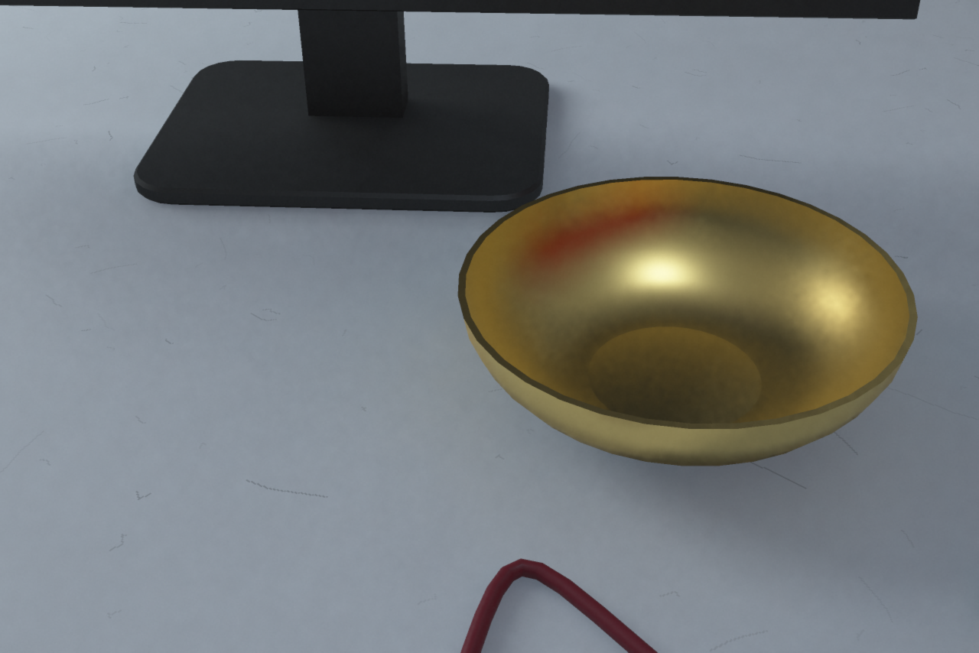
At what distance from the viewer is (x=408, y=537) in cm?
45.5

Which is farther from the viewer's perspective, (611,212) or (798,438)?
(611,212)

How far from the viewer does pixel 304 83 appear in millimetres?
757

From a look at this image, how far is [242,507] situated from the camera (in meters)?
0.469

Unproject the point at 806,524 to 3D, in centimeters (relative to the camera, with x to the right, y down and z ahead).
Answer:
(11.7, 7.3, 45.9)

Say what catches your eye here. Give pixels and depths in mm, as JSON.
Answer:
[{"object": "bowl", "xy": [685, 317], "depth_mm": 560}]

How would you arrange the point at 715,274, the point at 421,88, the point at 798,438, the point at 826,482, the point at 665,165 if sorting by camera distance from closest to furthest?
1. the point at 798,438
2. the point at 826,482
3. the point at 715,274
4. the point at 665,165
5. the point at 421,88

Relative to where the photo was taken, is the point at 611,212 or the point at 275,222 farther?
the point at 275,222

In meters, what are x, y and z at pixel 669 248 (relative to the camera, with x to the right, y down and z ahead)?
(0.083, -0.036, 0.575)

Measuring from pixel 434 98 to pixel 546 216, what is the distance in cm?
20.7

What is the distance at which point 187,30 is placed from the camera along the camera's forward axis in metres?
0.855

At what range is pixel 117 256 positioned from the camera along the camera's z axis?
2.021ft

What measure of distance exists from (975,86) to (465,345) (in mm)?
409

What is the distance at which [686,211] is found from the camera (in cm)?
57.4

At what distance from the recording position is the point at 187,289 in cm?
59.1

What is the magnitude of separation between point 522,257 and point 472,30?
1.128ft

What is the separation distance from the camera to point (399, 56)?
696mm

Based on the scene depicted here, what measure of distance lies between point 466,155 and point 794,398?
9.81 inches
